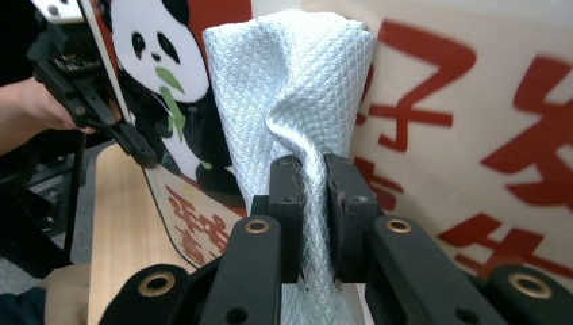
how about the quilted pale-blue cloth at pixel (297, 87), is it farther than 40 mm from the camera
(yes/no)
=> Yes.
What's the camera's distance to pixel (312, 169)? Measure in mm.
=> Approx. 91 mm.
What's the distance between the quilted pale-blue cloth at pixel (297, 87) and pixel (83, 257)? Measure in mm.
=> Approx. 1342 mm.
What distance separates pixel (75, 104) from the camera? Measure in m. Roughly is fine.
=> Approx. 0.23 m.
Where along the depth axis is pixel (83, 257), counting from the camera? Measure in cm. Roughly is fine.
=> Approx. 111 cm.
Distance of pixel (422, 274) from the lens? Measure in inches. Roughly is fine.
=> Approx. 2 in.
